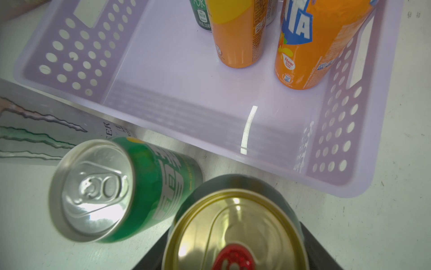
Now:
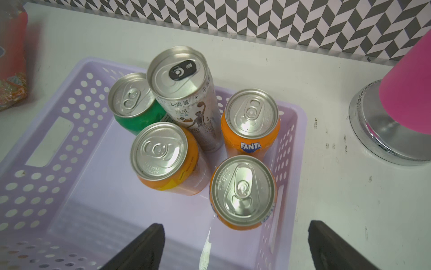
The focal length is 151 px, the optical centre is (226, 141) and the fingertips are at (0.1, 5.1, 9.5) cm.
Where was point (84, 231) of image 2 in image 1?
[133, 107]
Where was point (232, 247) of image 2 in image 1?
[281, 112]
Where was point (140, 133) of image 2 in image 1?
out of view
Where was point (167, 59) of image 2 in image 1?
out of view
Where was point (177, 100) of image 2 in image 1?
out of view
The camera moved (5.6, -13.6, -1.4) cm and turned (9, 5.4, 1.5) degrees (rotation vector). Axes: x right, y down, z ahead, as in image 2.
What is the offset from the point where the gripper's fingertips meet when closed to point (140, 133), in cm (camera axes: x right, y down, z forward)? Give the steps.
Match in image 1: out of view, so can't triangulate
Depth ≈ 14.7 cm
Right of the camera ≈ -8.5 cm
Down from the camera ≈ -0.7 cm
From the fingertips = (right, down, depth) − fingertips = (-8.5, -0.7, 14.7) − (0.1, 5.1, 9.5) = (-8.6, -5.8, 5.2) cm
Between the fingers? no
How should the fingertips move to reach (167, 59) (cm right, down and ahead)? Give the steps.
Match in image 1: out of view, so can't triangulate
Depth ≈ 13.8 cm
Right of the camera ≈ -5.5 cm
Down from the camera ≈ -7.0 cm
From the fingertips = (right, down, depth) − fingertips = (-5.5, -7.0, 13.8) − (0.1, 5.1, 9.5) = (-5.6, -12.1, 4.3) cm
Between the fingers? no
